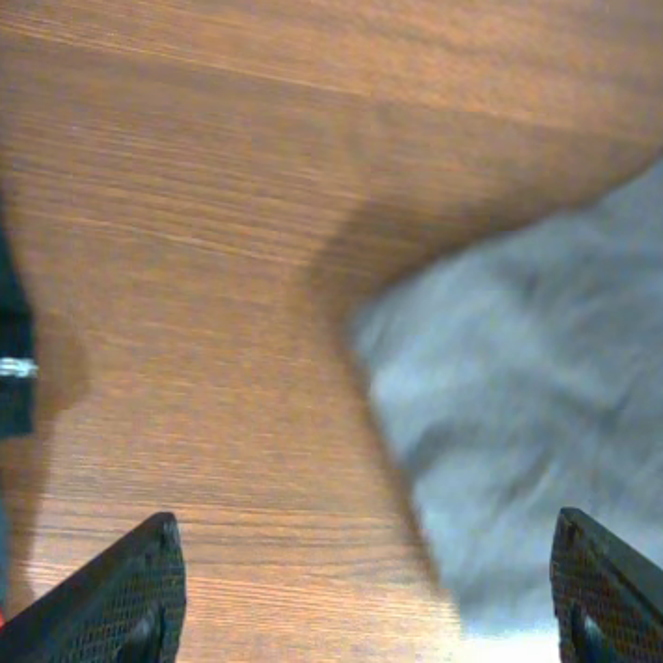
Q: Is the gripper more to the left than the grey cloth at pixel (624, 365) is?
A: Yes
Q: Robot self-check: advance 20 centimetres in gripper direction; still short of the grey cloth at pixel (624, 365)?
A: Yes
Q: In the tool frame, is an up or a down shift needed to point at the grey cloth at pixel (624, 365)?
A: Down
